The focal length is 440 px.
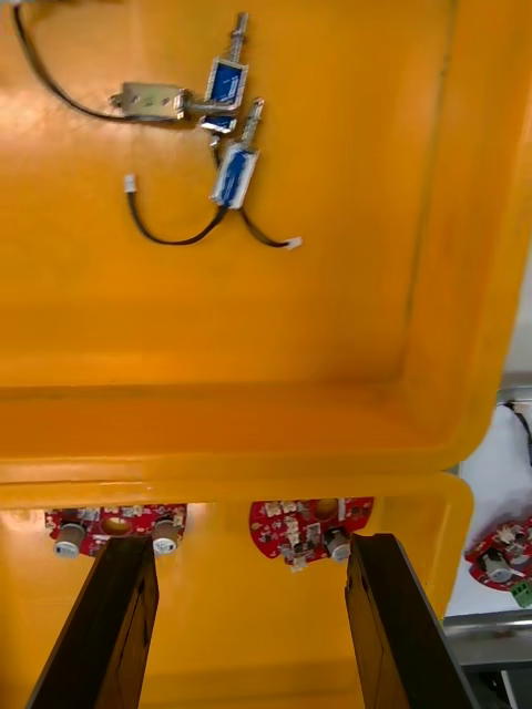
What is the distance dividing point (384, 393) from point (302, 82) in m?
0.177

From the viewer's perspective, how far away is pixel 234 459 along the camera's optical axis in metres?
0.212

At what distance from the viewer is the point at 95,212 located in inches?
8.95

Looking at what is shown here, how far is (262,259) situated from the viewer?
243mm

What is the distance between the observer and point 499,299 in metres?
0.193

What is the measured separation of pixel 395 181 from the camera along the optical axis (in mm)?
233

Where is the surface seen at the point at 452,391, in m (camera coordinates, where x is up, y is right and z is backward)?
(-0.024, 0.099, -0.218)

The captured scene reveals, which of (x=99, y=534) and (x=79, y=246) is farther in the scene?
(x=99, y=534)

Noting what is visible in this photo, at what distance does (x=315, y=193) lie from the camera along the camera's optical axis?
23.3cm

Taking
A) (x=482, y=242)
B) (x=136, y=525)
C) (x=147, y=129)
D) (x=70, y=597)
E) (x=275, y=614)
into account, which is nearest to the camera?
(x=482, y=242)

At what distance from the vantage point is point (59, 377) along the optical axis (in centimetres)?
25.9

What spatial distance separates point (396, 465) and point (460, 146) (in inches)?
6.32

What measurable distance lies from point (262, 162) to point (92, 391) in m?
0.161

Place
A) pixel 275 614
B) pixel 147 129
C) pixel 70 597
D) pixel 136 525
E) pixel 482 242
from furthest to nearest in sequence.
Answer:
pixel 275 614, pixel 70 597, pixel 136 525, pixel 147 129, pixel 482 242

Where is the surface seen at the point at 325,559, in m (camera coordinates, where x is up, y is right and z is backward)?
(-0.163, 0.052, -0.326)

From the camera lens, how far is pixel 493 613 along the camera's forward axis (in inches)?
14.31

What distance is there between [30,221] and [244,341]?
0.132 m

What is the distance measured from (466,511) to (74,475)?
0.206 meters

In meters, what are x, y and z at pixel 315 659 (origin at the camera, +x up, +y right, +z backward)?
(-0.269, 0.051, -0.366)

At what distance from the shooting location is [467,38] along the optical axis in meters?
0.203

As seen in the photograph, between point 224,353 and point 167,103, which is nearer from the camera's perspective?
point 167,103

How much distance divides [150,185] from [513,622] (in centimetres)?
43.8

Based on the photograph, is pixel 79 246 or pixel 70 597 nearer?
pixel 79 246
